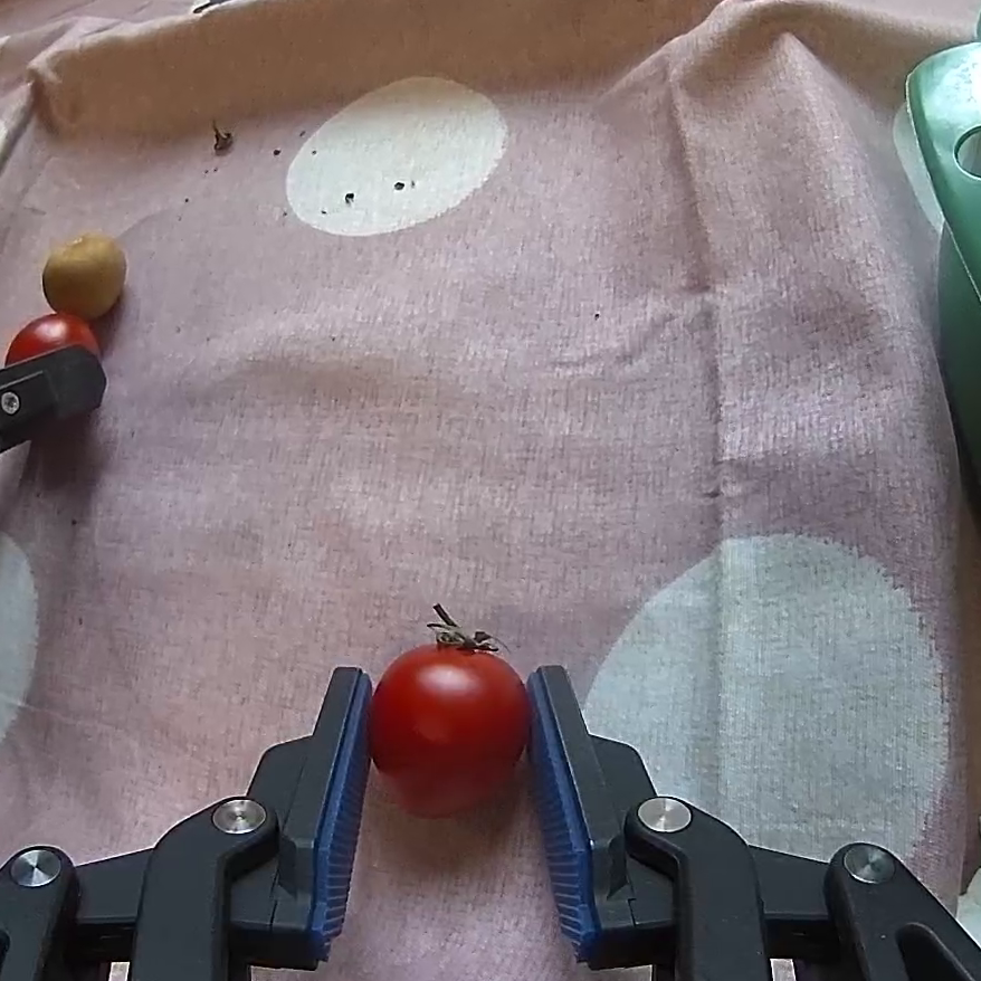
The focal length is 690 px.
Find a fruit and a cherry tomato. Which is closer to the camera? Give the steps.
Fruit: at (84, 275), depth: about 17.4 cm
Cherry tomato: at (450, 708), depth: about 10.8 cm
Compare the depths: 10.8 < 17.4
Answer: cherry tomato
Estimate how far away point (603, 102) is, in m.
0.18
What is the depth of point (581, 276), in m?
0.16
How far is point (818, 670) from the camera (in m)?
0.10
